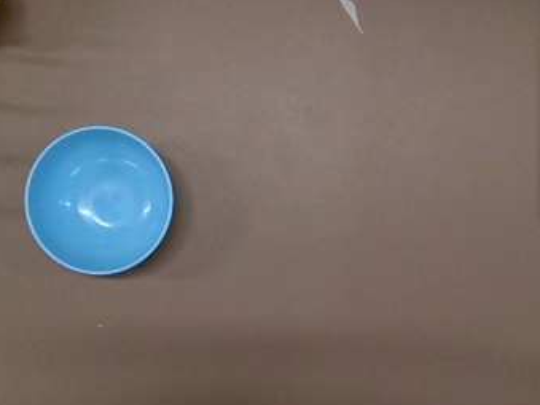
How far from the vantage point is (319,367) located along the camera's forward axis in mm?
607

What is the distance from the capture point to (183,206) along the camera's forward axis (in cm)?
60.9

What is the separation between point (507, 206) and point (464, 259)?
67mm

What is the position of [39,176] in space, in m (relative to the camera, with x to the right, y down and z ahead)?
(-0.210, -0.024, 0.565)

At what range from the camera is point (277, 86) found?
60.9cm

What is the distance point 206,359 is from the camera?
0.61 m

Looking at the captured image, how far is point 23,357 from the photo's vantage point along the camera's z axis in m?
0.61

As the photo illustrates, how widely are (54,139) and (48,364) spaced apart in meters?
0.22

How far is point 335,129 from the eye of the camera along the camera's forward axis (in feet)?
2.00

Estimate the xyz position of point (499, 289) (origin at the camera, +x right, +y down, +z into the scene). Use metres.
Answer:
(0.227, 0.086, 0.606)

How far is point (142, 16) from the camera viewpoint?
0.61m

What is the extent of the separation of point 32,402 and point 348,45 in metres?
0.47

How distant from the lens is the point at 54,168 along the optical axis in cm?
57.3

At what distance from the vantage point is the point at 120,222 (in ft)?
1.96

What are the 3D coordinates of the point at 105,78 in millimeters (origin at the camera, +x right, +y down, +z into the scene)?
(-162, -122, 611)

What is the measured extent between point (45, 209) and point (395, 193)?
0.33 m

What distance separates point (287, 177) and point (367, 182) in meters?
0.08

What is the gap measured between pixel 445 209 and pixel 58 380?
1.370ft
